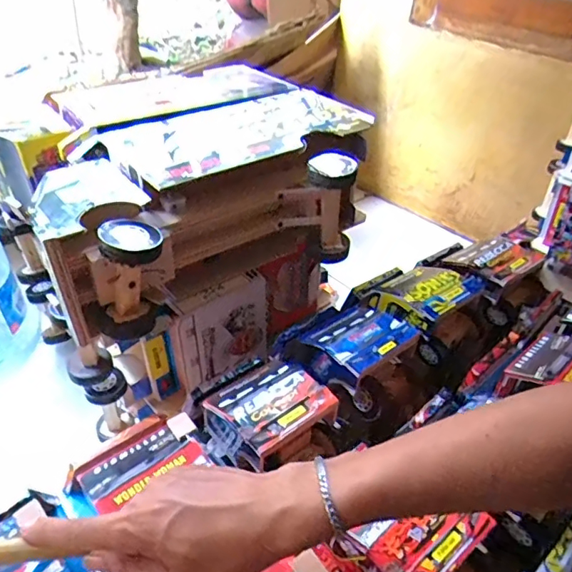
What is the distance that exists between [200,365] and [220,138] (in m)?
0.294

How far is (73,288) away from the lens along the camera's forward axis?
0.510m

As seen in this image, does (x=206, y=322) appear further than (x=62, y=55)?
No

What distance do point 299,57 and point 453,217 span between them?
57.7 centimetres

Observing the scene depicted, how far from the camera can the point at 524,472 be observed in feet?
1.032

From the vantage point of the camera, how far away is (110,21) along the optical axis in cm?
219.1

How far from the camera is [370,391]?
0.573 metres

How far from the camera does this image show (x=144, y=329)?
1.862 feet

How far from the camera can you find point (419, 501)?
1.040 ft

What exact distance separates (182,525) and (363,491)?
112 millimetres

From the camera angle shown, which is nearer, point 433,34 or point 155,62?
point 433,34

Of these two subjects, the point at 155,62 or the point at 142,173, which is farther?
the point at 155,62

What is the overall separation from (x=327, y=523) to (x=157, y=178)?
1.309 feet

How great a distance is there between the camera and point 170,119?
2.269 feet

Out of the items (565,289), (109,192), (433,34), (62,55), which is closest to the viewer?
(109,192)

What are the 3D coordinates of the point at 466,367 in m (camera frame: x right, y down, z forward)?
(0.254, 0.115, 0.712)

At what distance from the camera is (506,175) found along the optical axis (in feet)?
4.081

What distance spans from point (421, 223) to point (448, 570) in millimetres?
1113

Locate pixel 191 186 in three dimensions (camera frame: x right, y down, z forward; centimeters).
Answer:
(-11.0, -11.6, 58.7)

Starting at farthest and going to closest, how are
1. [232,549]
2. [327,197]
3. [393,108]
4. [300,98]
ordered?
[393,108]
[300,98]
[327,197]
[232,549]

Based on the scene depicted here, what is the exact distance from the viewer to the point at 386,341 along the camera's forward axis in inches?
22.19

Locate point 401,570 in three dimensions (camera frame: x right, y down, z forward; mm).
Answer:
(89, 219, 388)
